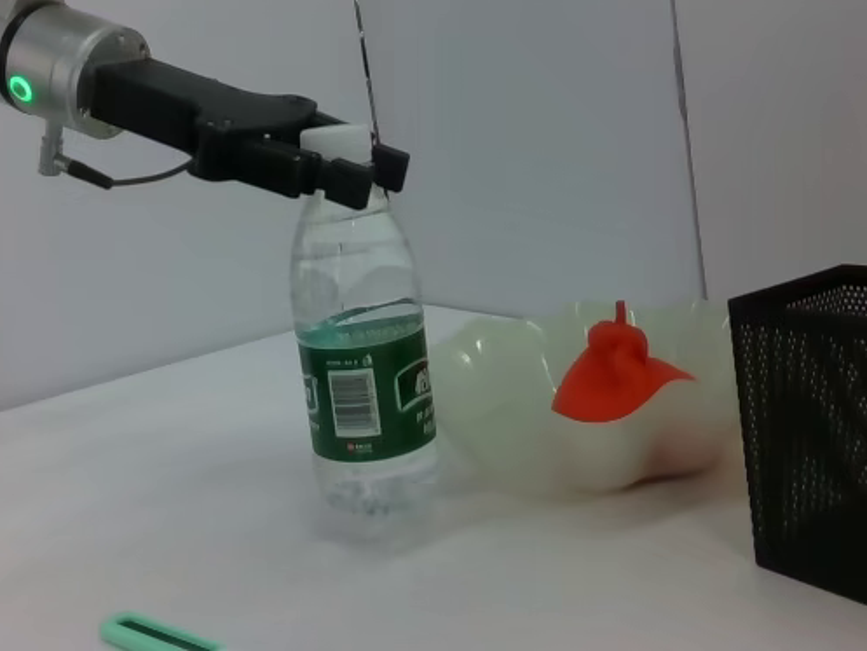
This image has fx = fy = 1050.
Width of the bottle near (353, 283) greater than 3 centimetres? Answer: yes
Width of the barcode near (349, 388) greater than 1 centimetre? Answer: yes
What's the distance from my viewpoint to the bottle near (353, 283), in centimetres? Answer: 46.3
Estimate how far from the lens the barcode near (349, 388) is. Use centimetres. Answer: 46.5
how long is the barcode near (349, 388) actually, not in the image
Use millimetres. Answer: 30
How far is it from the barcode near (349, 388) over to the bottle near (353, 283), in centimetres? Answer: 4.6
